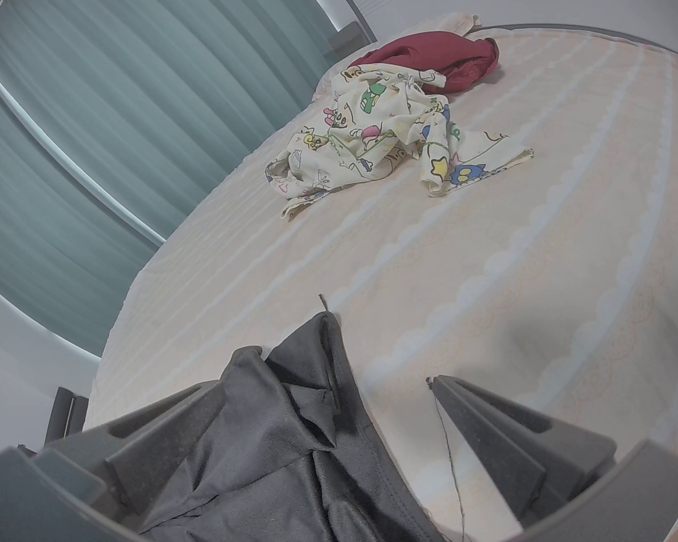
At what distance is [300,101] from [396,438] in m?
1.662

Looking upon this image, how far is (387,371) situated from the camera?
150 mm

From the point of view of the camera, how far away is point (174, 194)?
1.206 meters

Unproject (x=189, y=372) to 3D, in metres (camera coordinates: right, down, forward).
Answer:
(-0.209, 0.144, 0.268)

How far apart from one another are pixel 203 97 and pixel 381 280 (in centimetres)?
151.1

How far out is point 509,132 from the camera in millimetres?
205

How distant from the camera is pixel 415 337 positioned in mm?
154

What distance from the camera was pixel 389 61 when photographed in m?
0.285

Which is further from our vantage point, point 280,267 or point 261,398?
point 280,267

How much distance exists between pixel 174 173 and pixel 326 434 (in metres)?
1.589

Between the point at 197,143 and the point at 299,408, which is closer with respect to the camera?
the point at 299,408

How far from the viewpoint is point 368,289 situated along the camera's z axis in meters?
0.197

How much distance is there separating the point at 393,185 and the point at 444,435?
24.4cm

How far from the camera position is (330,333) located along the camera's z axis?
0.608 ft

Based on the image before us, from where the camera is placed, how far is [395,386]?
0.141m

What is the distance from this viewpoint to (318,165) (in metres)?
0.307

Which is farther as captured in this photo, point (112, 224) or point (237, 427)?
point (112, 224)

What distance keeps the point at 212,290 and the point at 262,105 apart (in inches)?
52.73

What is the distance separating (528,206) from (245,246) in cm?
39.0

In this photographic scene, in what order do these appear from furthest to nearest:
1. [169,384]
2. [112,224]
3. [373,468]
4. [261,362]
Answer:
[112,224]
[169,384]
[261,362]
[373,468]

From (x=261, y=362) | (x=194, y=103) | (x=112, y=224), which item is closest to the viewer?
(x=261, y=362)

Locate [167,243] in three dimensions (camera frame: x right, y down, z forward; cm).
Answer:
(-86.1, -13.9, 97.2)

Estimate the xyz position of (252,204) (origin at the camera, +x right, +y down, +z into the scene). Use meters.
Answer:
(-0.202, -0.157, 0.503)
